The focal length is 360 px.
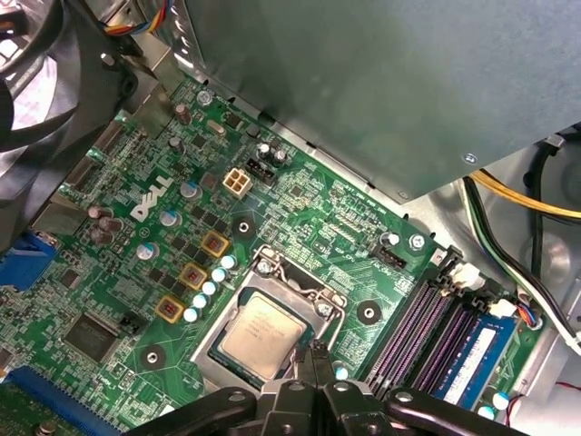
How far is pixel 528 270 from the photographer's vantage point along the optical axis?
19.7 cm

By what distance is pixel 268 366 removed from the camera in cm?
16.8

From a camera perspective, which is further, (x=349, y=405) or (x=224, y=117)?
(x=224, y=117)

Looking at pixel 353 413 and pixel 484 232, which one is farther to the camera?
pixel 484 232

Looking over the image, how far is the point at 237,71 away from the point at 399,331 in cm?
14.9

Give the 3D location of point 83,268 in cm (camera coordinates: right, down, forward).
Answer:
(-10.1, 2.2, 17.4)

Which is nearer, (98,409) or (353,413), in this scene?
(353,413)

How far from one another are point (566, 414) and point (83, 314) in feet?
0.829

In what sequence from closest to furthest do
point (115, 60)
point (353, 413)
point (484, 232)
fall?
point (353, 413)
point (115, 60)
point (484, 232)

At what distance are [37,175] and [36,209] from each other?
0.012 metres

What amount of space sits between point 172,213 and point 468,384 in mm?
154

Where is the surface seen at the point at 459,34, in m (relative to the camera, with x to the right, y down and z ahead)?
(0.039, -0.044, 0.082)

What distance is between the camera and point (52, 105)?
0.397 feet

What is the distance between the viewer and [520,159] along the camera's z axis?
0.676 ft

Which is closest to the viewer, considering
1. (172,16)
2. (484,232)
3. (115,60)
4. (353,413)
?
(353,413)

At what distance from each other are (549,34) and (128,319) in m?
0.176

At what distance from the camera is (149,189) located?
0.593ft

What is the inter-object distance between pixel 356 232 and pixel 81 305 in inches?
5.49

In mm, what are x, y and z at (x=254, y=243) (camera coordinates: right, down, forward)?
(-18, 11, 181)

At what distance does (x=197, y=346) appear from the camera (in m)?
0.170

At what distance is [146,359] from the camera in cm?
17.0

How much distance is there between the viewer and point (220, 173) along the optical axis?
0.184 meters

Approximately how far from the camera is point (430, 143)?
0.128 meters
